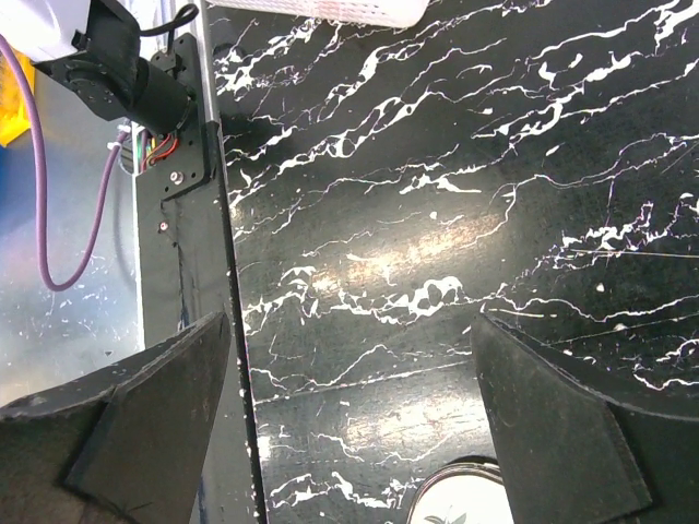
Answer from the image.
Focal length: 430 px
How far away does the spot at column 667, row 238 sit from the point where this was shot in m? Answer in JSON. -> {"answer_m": 0.264}
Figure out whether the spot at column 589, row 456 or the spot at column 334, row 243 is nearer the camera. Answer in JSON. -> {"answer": "spot at column 589, row 456"}
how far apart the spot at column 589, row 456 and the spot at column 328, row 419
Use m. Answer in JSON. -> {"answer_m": 0.290}
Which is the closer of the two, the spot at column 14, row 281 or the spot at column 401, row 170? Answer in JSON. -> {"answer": "spot at column 401, row 170"}
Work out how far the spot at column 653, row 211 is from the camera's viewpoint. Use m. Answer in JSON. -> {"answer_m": 0.270}
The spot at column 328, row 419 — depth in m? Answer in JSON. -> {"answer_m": 0.344}
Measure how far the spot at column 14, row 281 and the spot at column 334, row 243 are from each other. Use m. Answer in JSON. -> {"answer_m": 0.502}
